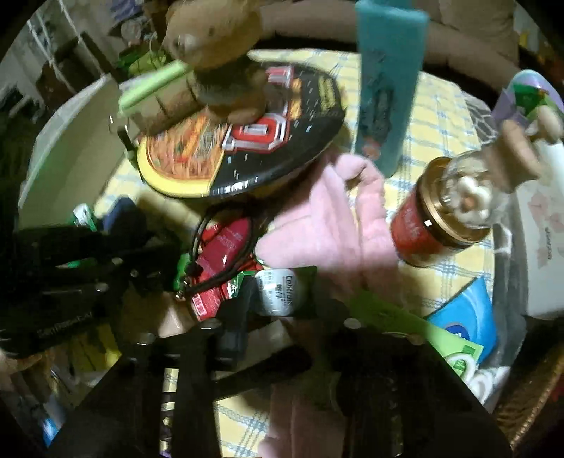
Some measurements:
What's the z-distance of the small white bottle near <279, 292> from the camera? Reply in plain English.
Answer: The depth is 12.0 centimetres.
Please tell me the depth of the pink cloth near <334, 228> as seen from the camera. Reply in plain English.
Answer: 13.1 centimetres.
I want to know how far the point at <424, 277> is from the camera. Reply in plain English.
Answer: Somewhere near 12.2 centimetres.
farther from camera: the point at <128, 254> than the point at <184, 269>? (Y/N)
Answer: N
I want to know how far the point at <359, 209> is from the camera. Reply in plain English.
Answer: Close to 13.5 centimetres.
